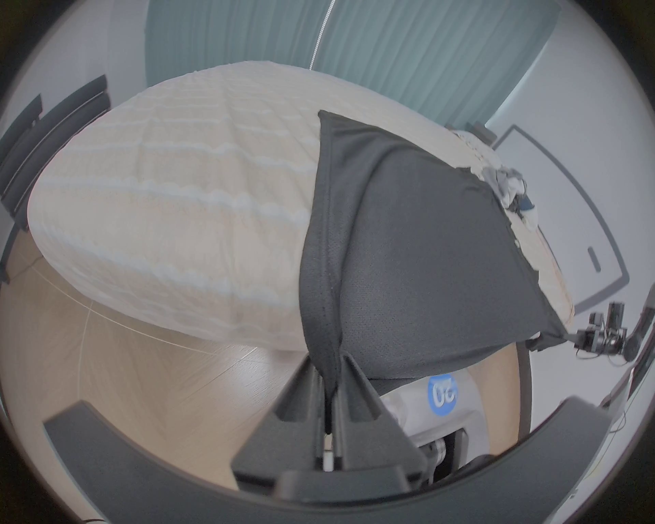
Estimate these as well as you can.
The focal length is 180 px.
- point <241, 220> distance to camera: 5.2 inches
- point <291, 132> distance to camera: 8.8 inches
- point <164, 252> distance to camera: 4.3 inches
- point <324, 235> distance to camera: 5.3 inches
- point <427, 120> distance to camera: 33.1 inches
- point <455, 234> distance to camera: 8.3 inches
